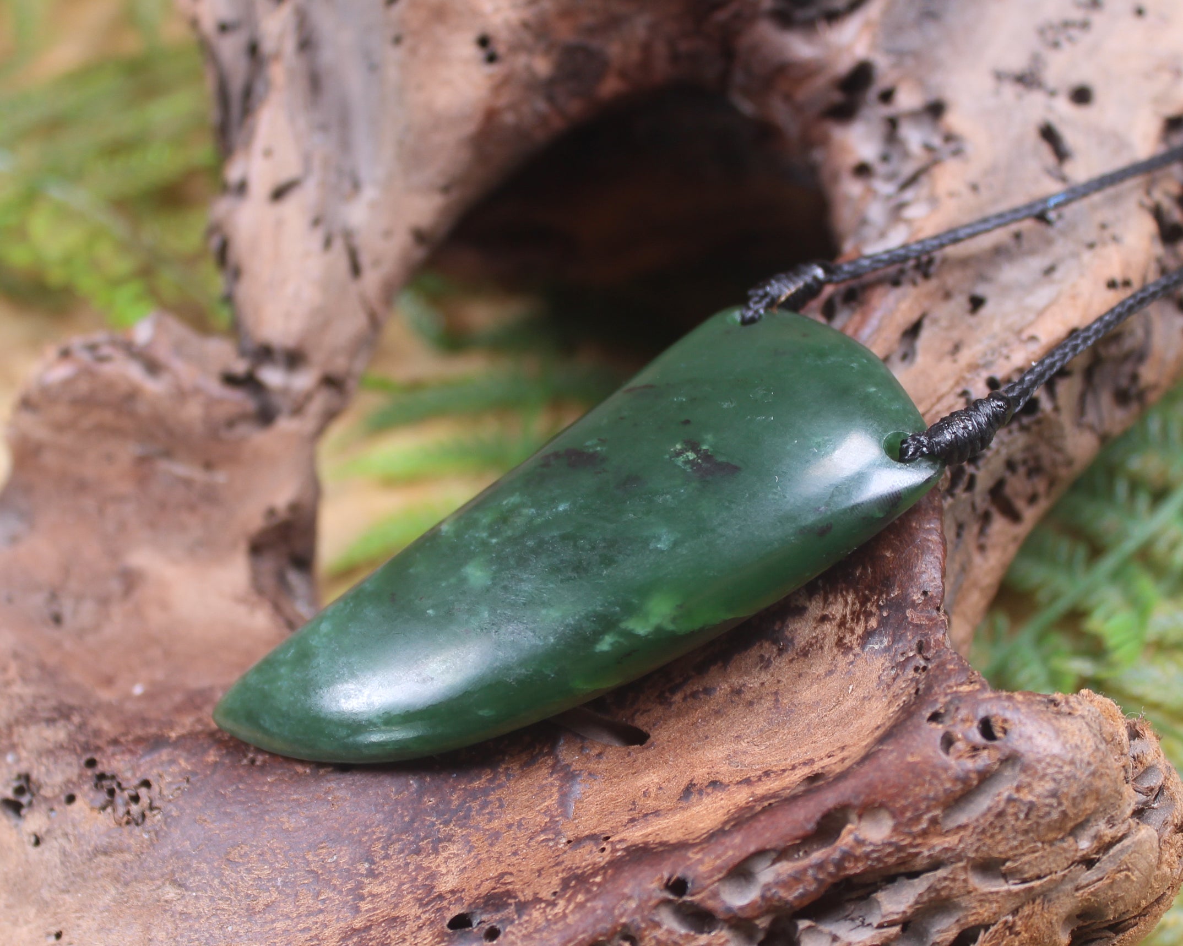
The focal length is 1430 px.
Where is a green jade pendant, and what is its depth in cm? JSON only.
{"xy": [604, 552], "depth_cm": 12.2}
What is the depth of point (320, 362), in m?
0.164
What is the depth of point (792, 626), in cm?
12.7
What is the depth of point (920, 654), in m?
0.120
